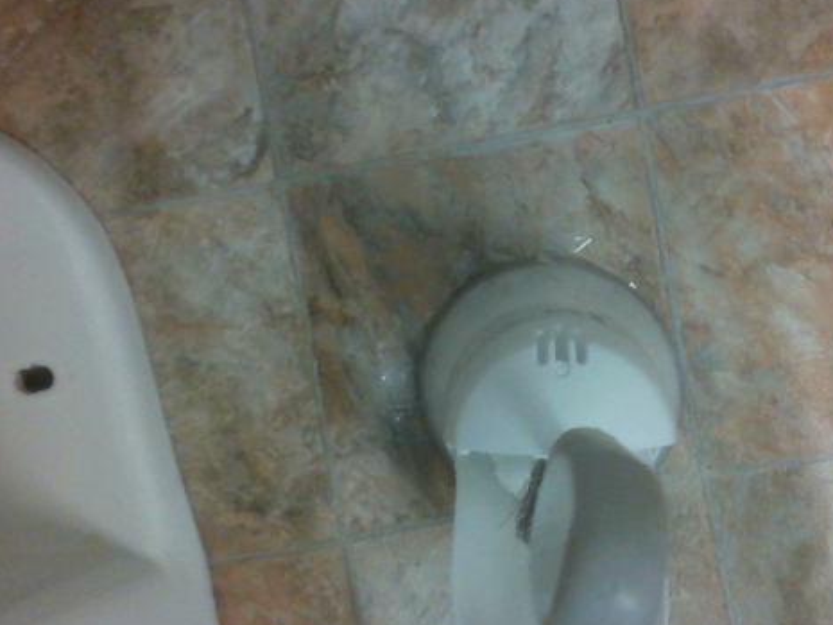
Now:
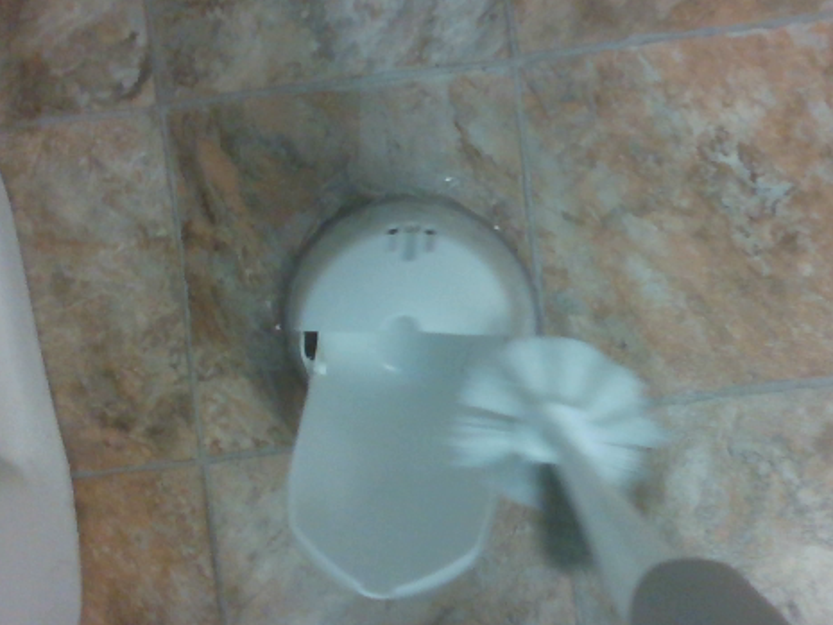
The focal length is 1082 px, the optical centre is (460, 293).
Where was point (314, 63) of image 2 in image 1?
[435, 129]
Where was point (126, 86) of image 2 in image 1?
[243, 164]
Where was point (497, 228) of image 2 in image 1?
[632, 285]
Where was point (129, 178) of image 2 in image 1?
[252, 256]
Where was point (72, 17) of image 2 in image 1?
[184, 96]
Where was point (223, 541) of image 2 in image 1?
[368, 623]
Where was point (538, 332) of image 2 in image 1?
[682, 390]
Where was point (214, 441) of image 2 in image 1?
[354, 519]
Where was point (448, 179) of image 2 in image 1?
[579, 239]
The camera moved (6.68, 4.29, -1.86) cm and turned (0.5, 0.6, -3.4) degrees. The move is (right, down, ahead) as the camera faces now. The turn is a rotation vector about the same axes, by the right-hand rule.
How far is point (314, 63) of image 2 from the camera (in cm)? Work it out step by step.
Match in image 1: (435, 129)
Lens distortion: small
Without the rotation = (435, 129) rotated by (-0.5, -0.6, 3.4) degrees = (433, 137)
Parallax in x = 433 - 314 = 119 px
Pixels from centre = 433 - 460 = -27 px
Depth = (focal length * move right - pixels from centre * move ahead) / parallax = (1082 * 6.68 - (-27) * (-1.86)) / 119 = (7227.76 - 50.22) / 119 = 7177.54 / 119 = 60.3 cm
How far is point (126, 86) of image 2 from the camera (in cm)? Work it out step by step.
Match in image 1: (243, 164)
Lens distortion: small
Without the rotation = (243, 164) rotated by (-0.5, -0.6, 3.4) degrees = (239, 160)
Parallax in x = 239 - 126 = 113 px
Pixels from centre = 239 - 460 = -221 px
Depth = (focal length * move right - pixels from centre * move ahead) / parallax = (1082 * 6.68 - (-221) * (-1.86)) / 113 = (7227.76 - 411.06) / 113 = 6816.7 / 113 = 60.3 cm
